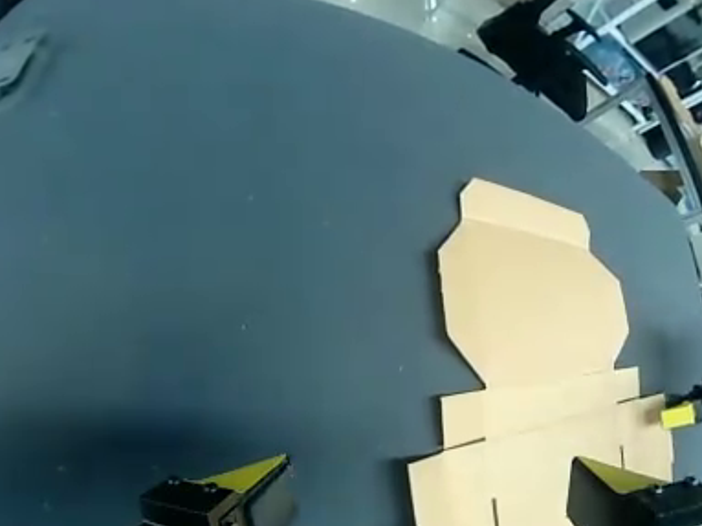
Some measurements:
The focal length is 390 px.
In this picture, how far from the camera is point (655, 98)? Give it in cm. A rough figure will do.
113 cm.

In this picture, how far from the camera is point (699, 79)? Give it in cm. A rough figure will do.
195 cm.

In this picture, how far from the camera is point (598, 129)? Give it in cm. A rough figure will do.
228 cm.

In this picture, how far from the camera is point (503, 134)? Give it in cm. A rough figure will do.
39 cm.

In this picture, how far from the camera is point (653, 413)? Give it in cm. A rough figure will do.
34 cm.

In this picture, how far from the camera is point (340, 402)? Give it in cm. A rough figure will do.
22 cm.

